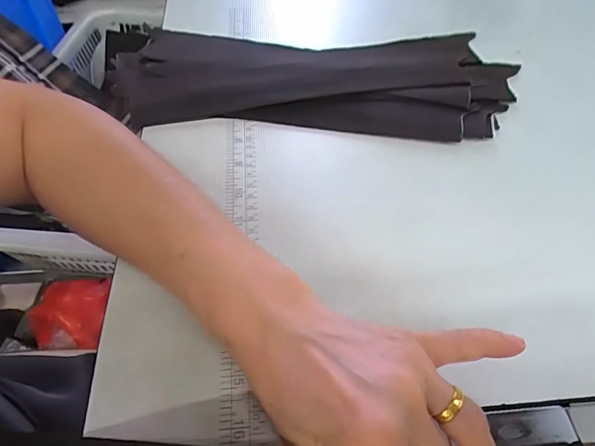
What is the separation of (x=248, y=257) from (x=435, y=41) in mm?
334

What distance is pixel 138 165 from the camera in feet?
0.78

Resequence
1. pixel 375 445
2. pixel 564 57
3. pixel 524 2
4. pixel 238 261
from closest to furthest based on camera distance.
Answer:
pixel 375 445
pixel 238 261
pixel 564 57
pixel 524 2

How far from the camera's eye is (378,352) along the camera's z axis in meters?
0.18

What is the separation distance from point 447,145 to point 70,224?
264mm

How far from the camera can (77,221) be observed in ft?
0.78

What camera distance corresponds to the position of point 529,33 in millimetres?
438

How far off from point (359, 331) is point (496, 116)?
0.25 metres

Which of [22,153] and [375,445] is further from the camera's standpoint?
[22,153]

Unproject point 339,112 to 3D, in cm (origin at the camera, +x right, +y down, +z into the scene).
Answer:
(3.4, -8.8, 33.4)

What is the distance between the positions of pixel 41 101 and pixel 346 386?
0.23 m

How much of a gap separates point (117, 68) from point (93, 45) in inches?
13.66

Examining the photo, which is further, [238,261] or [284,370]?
[238,261]

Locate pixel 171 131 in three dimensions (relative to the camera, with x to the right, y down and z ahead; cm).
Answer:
(-10.0, -7.2, 33.3)

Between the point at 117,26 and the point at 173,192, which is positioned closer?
the point at 173,192

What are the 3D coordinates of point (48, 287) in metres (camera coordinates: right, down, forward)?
(-0.474, 0.123, 0.800)

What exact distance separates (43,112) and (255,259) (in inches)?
6.00

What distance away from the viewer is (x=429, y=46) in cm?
41.1

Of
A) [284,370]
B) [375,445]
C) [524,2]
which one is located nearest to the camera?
[375,445]

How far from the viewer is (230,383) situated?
0.22 meters

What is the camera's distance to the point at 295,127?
1.088ft

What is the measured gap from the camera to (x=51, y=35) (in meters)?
0.72

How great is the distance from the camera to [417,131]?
1.083 feet
